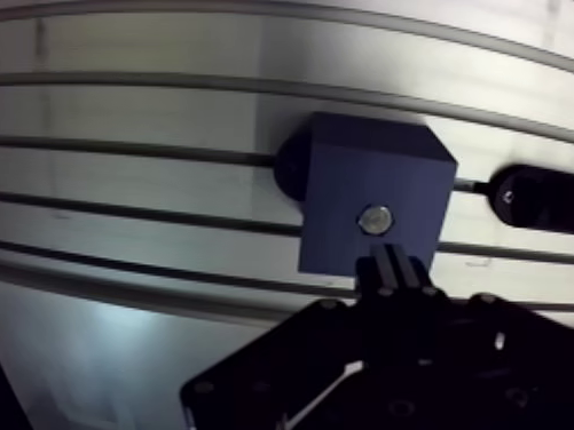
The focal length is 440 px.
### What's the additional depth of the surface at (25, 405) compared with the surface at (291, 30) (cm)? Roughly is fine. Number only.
18

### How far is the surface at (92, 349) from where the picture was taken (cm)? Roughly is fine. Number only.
37

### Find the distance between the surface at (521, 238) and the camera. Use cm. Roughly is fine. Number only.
30

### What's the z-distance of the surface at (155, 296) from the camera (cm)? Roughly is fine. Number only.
35

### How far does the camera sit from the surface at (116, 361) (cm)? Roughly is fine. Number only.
37

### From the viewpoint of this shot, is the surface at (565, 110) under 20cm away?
No.

